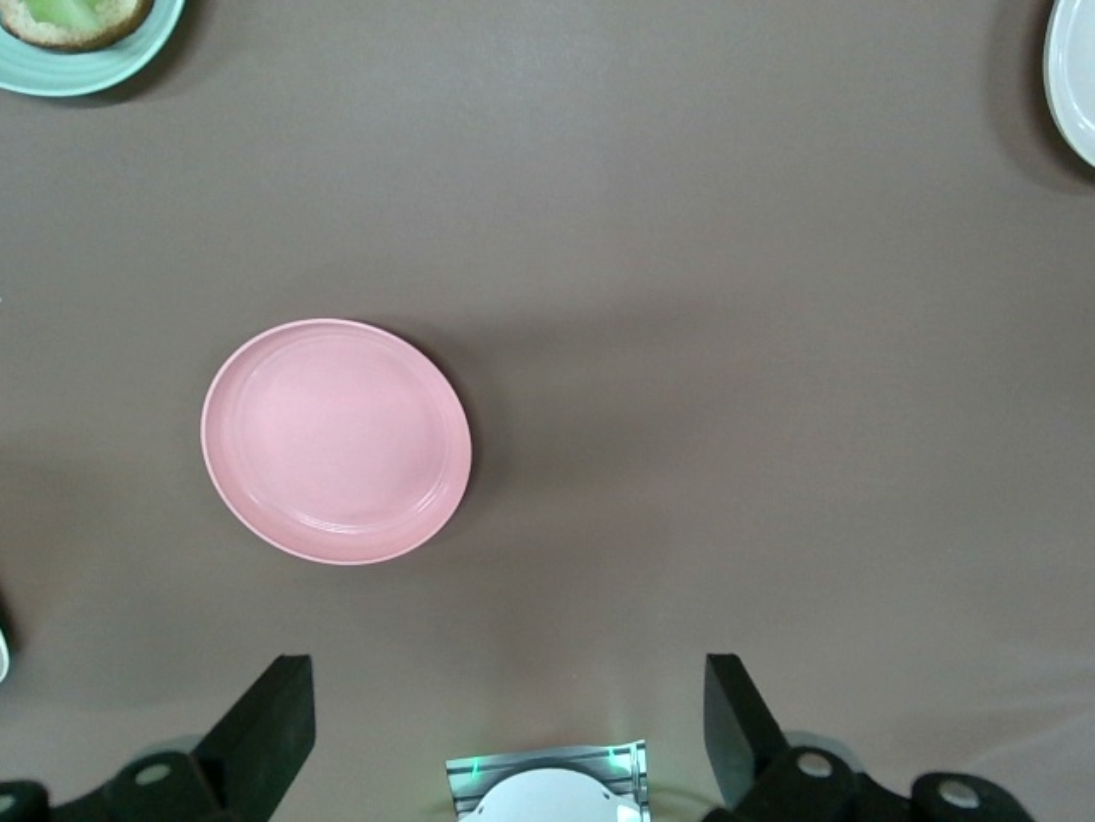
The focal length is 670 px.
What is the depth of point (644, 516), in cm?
55.3
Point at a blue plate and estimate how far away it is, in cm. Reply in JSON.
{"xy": [40, 72], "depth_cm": 41.1}
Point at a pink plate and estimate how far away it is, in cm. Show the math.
Position in the image: (336, 440)
Edge pixels: (242, 346), (430, 535)
Apparent size = √((430 - 242)² + (535 - 346)²) = 267 px
Physical size ≈ 19.7 cm
Depth = focal length × physical size / apparent size = 670 × 19.7 / 267 = 49.4 cm
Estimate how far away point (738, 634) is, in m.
0.601
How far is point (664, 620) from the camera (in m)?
0.592
